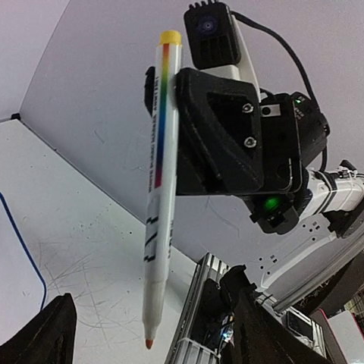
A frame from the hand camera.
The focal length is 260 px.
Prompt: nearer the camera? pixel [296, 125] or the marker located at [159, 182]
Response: Looks like the marker located at [159, 182].

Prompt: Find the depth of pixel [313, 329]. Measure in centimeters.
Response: Depth: 74.1 centimeters.

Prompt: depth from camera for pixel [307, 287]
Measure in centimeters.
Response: It's 67.5 centimeters away.

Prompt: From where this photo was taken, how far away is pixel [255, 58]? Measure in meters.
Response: Around 0.528 meters.

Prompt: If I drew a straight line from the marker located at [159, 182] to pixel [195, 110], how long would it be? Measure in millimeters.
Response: About 31 millimeters, straight-line.

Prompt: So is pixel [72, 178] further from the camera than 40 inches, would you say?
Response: No.

